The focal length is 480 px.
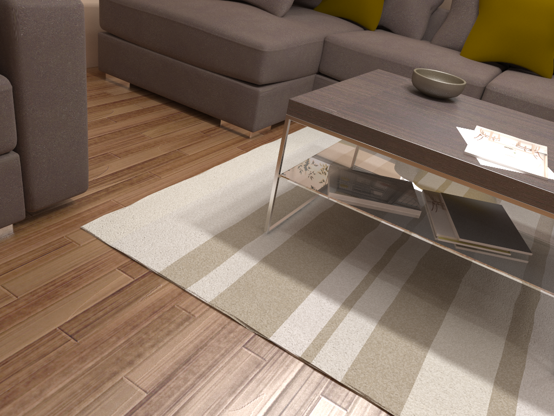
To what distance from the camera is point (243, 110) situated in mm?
2671

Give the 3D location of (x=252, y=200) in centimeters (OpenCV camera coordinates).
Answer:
(-11, -3, 212)

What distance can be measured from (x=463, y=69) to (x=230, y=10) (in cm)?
140

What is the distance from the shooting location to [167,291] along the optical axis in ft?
5.02

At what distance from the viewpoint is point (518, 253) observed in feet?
5.18

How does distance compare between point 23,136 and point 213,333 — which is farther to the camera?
point 23,136

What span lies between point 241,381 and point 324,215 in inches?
38.7

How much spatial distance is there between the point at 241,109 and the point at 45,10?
1.36 m

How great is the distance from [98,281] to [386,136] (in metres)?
1.01

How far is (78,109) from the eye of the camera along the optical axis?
1.64 metres

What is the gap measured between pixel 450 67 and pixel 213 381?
2.20 metres

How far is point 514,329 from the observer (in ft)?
5.45

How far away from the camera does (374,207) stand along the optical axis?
5.54 feet

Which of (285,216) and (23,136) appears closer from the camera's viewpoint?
(23,136)

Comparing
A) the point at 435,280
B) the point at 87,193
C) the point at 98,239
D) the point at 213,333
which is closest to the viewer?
the point at 213,333

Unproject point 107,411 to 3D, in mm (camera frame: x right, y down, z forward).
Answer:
(-402, 481, 1137)

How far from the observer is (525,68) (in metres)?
3.11

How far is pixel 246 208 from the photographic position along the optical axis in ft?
6.74

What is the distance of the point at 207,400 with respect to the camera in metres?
1.21

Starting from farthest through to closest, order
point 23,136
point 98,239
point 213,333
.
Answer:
point 98,239 > point 23,136 > point 213,333

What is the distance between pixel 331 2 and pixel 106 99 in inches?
70.8

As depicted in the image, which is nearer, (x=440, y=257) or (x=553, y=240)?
(x=553, y=240)

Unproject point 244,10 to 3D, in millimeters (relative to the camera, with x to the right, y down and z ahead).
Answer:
(-201, -1210, 2943)
